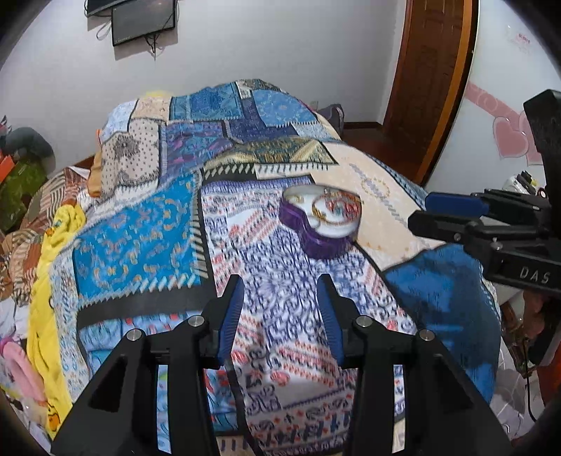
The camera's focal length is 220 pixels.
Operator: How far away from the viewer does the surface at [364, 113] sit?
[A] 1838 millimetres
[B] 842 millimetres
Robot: [A]
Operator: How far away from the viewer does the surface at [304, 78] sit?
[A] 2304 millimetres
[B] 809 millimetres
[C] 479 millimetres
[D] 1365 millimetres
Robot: [D]
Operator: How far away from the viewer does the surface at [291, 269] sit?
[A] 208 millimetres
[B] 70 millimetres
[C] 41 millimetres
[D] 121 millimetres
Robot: [A]
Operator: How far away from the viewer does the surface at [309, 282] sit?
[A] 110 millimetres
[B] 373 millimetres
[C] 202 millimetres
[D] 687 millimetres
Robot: [C]
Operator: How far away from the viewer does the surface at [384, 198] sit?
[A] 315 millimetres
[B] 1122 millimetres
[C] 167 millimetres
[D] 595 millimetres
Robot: [A]
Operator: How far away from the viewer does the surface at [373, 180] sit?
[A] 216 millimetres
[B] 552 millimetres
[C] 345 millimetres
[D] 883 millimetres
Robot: [C]
